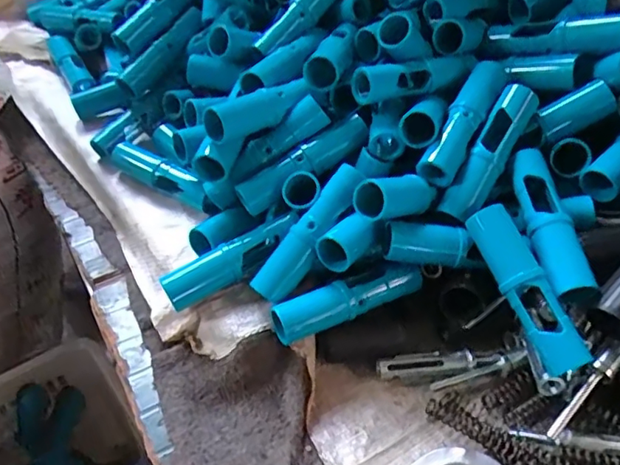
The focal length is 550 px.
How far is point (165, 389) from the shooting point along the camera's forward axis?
0.423m

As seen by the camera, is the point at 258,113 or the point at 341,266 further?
the point at 258,113

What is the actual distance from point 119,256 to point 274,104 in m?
0.208

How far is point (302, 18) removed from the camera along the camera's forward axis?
52.6cm

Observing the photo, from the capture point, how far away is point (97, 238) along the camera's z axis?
0.537m

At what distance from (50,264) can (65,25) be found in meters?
0.343

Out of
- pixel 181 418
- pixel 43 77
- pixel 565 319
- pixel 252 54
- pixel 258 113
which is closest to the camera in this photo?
pixel 565 319

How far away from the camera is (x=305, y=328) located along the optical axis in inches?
16.07

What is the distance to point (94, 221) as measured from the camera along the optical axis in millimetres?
559

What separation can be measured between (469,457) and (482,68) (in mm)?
306

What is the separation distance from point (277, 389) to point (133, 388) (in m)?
0.111

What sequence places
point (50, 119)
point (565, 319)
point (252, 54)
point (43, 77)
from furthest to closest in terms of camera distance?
point (43, 77) > point (50, 119) > point (252, 54) > point (565, 319)

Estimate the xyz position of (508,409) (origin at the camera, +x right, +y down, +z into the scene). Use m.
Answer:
(0.144, 0.128, 0.402)

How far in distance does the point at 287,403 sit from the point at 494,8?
1.334 feet

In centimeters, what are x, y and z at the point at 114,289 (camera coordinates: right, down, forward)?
(-17.6, 5.1, 49.9)

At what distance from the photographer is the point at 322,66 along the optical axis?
460mm

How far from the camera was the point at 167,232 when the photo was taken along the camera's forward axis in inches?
19.74

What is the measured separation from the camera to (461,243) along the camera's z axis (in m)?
0.411

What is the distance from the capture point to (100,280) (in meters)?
0.510

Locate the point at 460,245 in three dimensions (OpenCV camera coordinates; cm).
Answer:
(11.1, 1.0, 41.1)

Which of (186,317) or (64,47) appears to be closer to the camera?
(186,317)

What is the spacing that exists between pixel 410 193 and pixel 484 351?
146 millimetres

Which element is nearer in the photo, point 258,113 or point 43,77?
point 258,113
